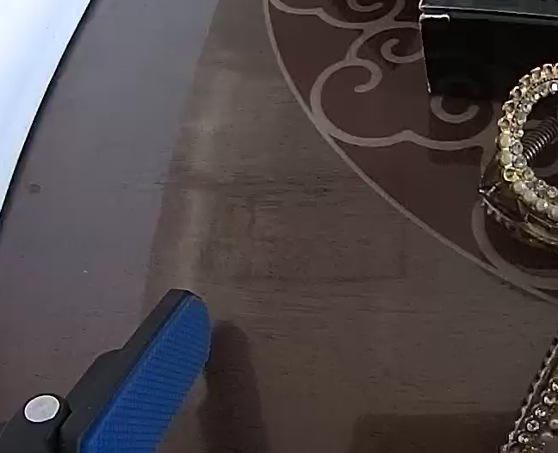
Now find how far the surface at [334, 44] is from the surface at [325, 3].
2.2 centimetres
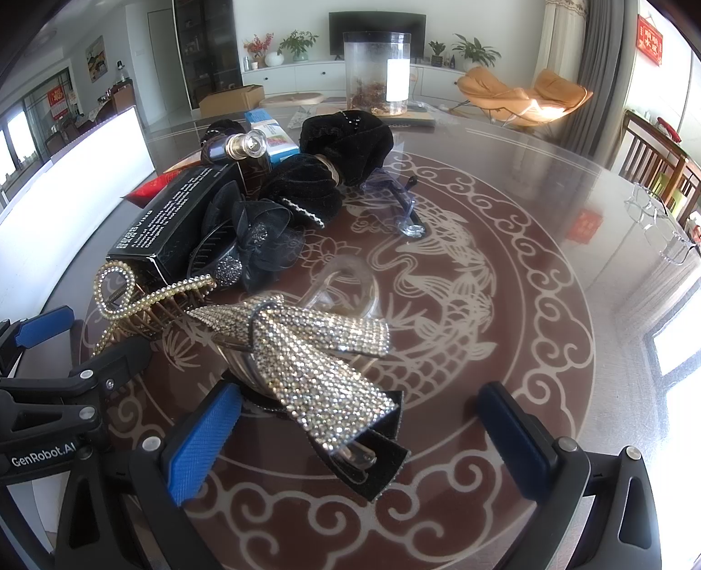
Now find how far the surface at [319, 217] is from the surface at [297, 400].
11.4 centimetres
